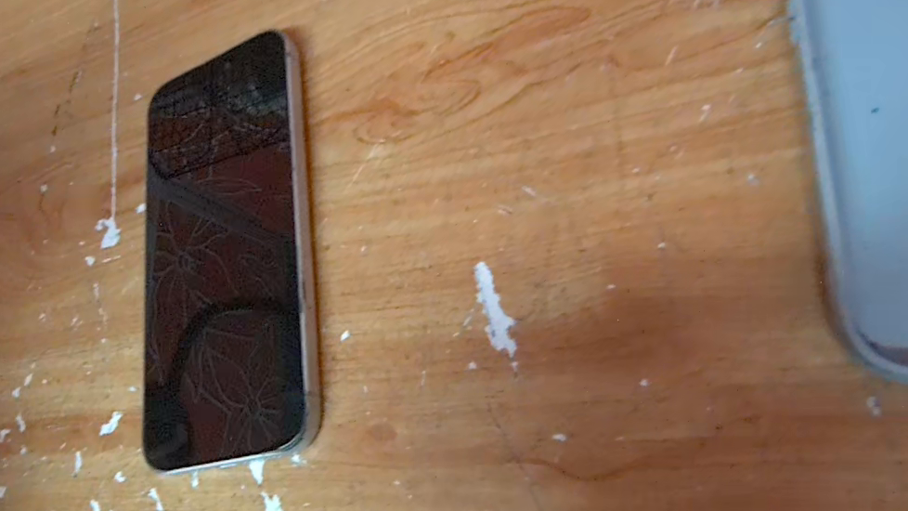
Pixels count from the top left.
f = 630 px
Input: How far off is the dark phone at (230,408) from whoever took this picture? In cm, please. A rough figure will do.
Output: about 20 cm
